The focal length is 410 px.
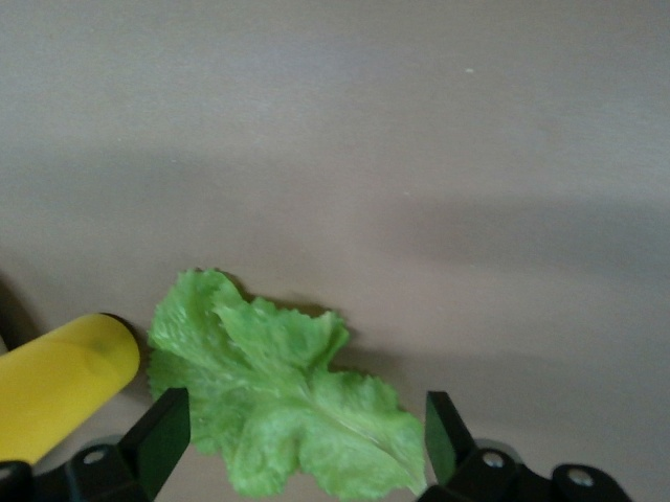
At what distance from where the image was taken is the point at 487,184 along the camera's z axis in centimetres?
18.5

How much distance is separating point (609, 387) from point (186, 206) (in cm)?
23.1

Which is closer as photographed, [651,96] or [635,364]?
[651,96]

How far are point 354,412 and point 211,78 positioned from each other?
0.181m

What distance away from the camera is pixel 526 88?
0.174 metres

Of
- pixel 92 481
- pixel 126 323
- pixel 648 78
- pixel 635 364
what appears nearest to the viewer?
pixel 92 481

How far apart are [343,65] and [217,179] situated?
3.23 inches

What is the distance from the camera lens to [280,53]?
186 mm

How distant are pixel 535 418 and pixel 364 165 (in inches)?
6.13

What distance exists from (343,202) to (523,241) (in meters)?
0.086

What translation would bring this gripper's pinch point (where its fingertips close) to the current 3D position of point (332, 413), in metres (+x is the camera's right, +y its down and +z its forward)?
(0.008, 0.025, 0.048)

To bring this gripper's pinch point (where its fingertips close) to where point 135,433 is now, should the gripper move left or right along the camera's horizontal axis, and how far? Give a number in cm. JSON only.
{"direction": "left", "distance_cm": 4.8}

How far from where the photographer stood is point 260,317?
0.605 feet

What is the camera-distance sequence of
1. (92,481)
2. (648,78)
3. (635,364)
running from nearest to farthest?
1. (92,481)
2. (648,78)
3. (635,364)

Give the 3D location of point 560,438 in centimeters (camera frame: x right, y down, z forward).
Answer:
(11.5, 9.6, 20.7)

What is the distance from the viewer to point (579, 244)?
0.185 metres

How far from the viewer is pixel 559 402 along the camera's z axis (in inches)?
7.99

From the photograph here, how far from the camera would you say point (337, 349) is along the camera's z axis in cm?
20.4

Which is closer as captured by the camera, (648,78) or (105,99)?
(648,78)

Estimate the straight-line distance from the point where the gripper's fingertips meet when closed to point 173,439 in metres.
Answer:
0.053

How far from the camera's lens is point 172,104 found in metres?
0.198

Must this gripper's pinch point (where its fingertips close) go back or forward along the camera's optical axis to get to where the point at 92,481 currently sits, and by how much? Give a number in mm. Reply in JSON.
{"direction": "back", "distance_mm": 67}

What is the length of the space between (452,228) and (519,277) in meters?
0.040

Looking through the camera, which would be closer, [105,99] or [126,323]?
[105,99]

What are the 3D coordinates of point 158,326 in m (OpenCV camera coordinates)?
(-0.093, 0.039, 0.211)

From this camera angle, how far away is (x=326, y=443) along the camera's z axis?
0.690ft

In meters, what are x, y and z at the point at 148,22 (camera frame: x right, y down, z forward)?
(-0.090, -0.110, 0.191)
